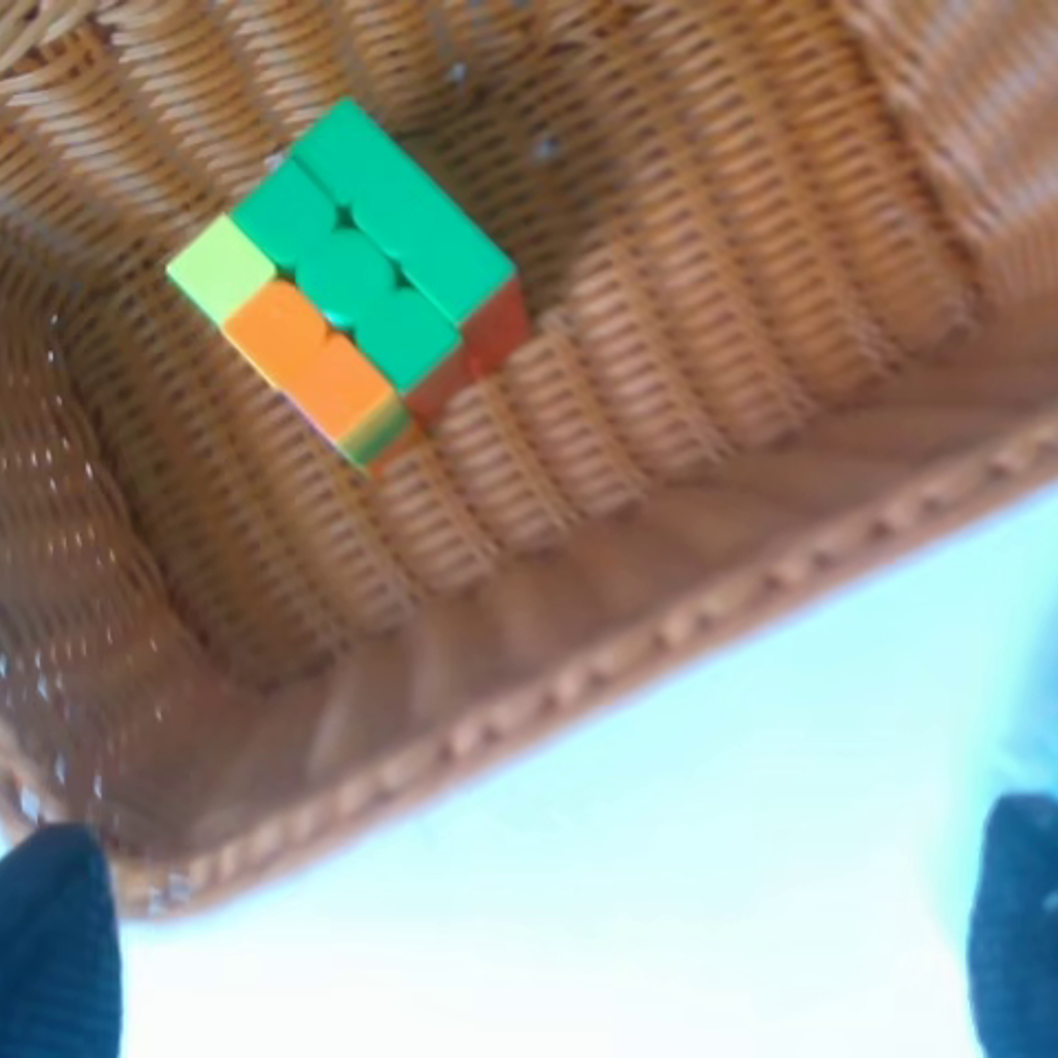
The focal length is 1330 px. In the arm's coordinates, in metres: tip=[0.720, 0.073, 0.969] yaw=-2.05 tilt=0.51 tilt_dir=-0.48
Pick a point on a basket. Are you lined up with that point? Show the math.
Basket: pixel (847, 252)
Spot straight below the gripper: (502, 776)
Gap right in the picture ≈ 0.094 m
Gap up in the picture ≈ 0.128 m
Picture right, in the arm's axes = (cos(yaw), sin(yaw)) = (cos(-2.05), sin(-2.05)) = (-0.461, -0.887)
Picture up, in the arm's axes = (-sin(yaw), cos(yaw)) = (0.887, -0.461)
Move = gap right * picture right + gap up * picture up = 0.094 * (-0.461, -0.887) + 0.128 * (0.887, -0.461) = (0.070, -0.142) m
Target = tip + move = (0.720, 0.073) + (0.070, -0.142) = (0.790, -0.069) m
Length of the move = sqrt(0.070^2 + (-0.142)^2) = 0.158 m
Lined up (within 0.02 m)? 0.158 >= 0.02, so no
